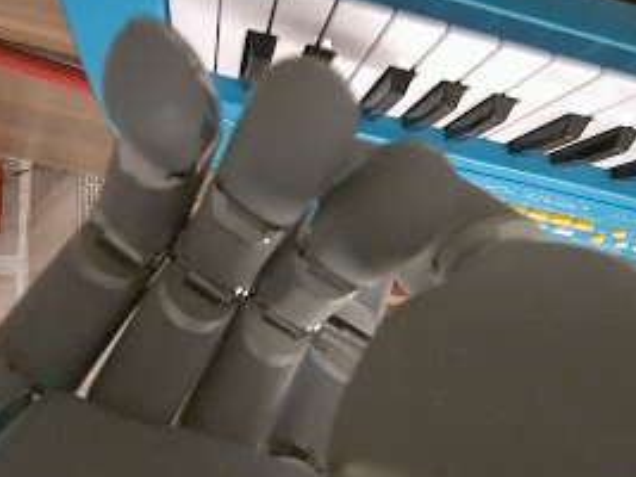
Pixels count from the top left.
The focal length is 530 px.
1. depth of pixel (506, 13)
~16.1 cm
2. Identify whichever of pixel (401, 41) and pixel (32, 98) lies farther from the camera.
pixel (32, 98)
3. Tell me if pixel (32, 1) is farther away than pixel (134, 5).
yep
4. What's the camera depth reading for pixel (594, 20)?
~16.8 cm
